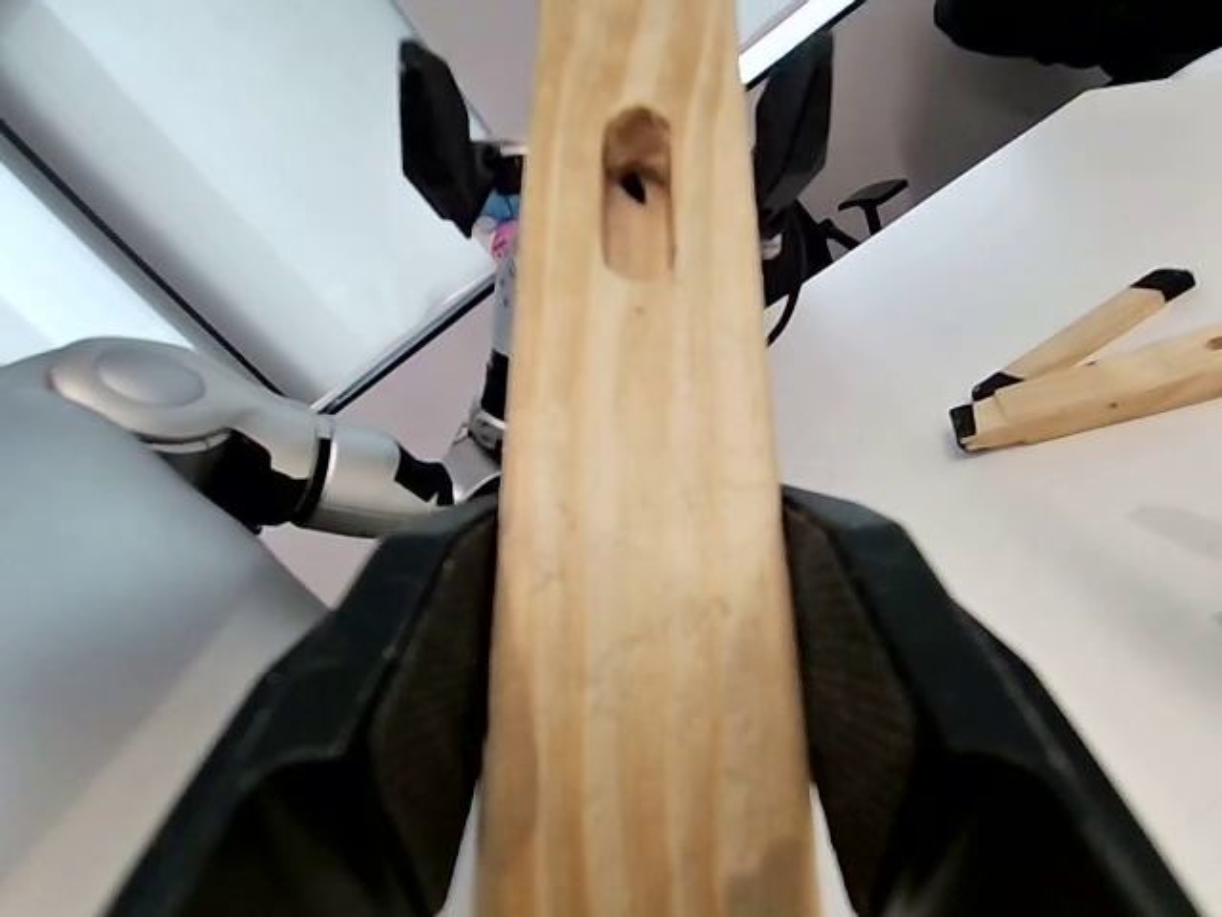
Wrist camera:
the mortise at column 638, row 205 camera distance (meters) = 0.096
